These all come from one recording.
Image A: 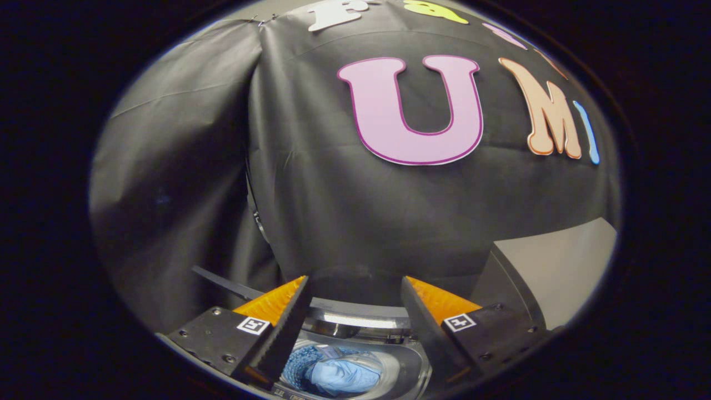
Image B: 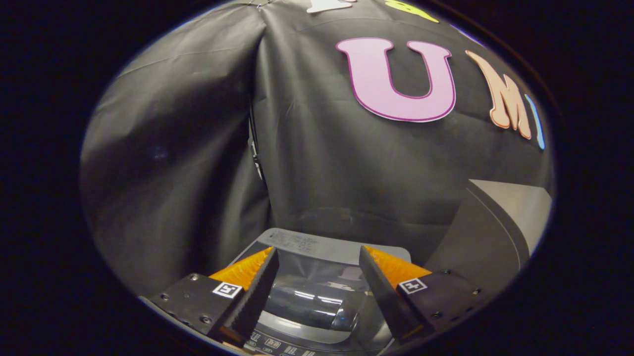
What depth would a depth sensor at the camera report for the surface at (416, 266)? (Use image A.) 31.2cm.
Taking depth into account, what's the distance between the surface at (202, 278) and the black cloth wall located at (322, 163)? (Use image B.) 29.0cm.
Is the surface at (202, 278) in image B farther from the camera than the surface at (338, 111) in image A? No.
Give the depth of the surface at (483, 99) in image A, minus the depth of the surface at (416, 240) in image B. -10.7cm.
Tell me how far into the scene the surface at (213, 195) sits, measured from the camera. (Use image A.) 29.3cm.
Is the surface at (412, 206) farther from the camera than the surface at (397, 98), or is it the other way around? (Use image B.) The surface at (412, 206).
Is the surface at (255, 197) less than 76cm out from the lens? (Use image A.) Yes.
